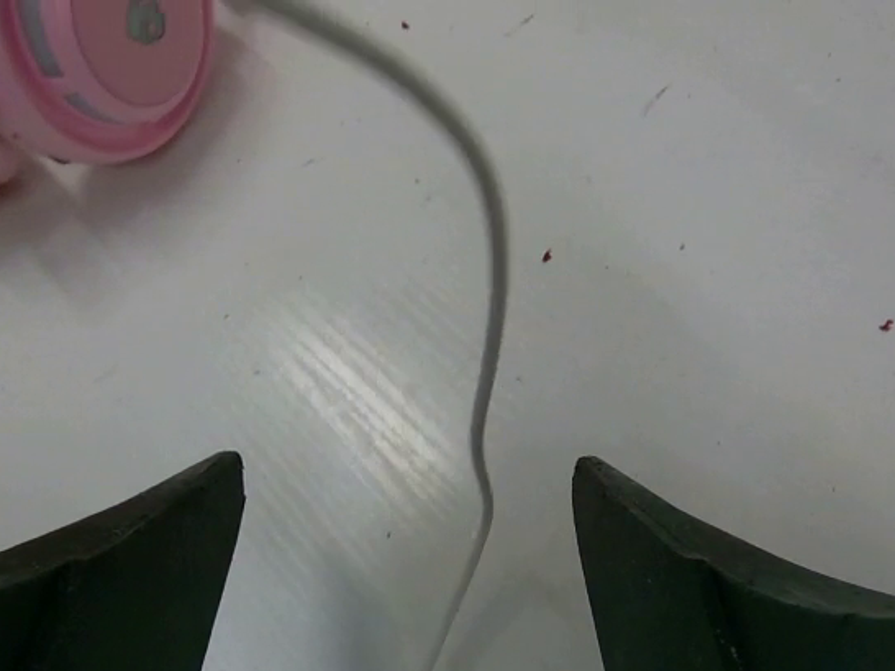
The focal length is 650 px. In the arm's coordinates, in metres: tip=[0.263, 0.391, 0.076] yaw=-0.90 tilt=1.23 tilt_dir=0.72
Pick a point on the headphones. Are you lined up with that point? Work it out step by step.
Headphones: at (66, 81)
Where the gripper would land if it went straight down: (434, 513)
Offset right in the picture ≈ -0.108 m
Offset up in the picture ≈ 0.126 m
Picture right, in the arm's axes = (cos(yaw), sin(yaw)) = (cos(-0.90), sin(-0.90)) = (0.622, -0.783)
Picture up, in the arm's axes = (-sin(yaw), cos(yaw)) = (0.783, 0.622)
Move = offset right × picture right + offset up × picture up = -0.108 × (0.622, -0.783) + 0.126 × (0.783, 0.622) = (0.031, 0.163) m
Goal = tip + move = (0.263, 0.391) + (0.031, 0.163) = (0.294, 0.554) m
Length of the move = √(0.031² + 0.163²) = 0.166 m
Lined up (within 0.02 m)? 0.166 ≥ 0.02, so no
